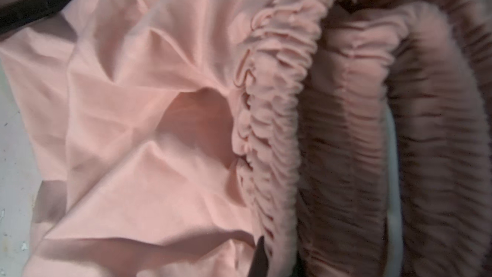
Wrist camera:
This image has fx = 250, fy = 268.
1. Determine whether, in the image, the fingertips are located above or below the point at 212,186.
below
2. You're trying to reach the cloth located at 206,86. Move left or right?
left
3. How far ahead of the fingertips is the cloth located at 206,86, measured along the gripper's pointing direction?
approximately 5.3 cm
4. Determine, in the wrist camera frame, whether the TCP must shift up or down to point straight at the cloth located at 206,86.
up
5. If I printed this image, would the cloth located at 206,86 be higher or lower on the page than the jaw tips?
higher
